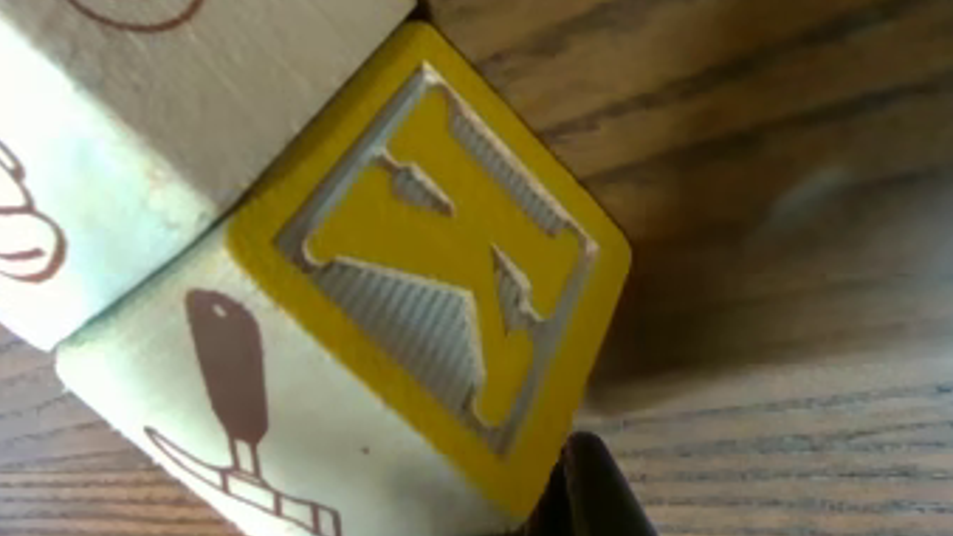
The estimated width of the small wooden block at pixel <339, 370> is 4 centimeters.
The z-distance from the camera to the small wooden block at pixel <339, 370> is 6 centimeters.
